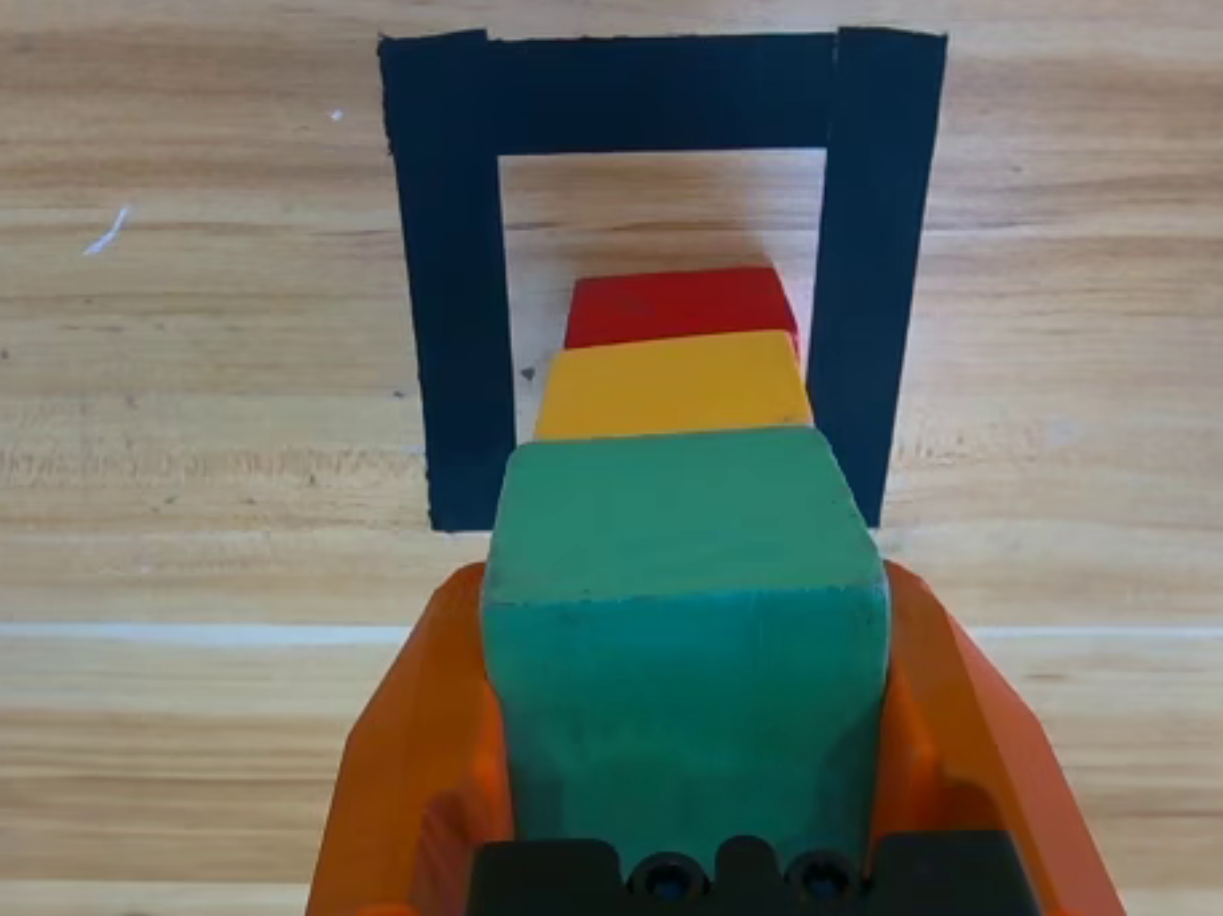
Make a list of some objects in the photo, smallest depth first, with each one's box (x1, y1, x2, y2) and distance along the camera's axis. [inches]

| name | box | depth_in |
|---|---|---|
| yellow block | [535, 329, 811, 439] | 6.0 |
| red block | [565, 268, 797, 348] | 7.6 |

